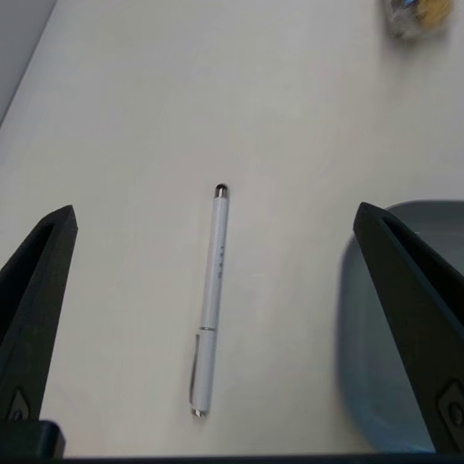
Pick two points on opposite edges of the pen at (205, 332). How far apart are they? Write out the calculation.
Physical span ≈ 14.2 cm
Edges: (198, 416), (220, 184)
Apparent span = √((220 − 198)² + (416 − 184)²) = 233 px
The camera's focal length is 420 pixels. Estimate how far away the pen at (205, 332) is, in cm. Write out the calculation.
Depth = focal length × physical span ÷ apparent span = 420 × 14.2 ÷ 233 = 25.6 cm
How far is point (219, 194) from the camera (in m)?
0.27
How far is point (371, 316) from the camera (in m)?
0.22
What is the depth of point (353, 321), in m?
0.22
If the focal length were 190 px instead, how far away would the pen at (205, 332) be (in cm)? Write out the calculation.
Depth = focal length × physical span ÷ apparent span = 190 × 14.2 ÷ 233 = 11.6 cm
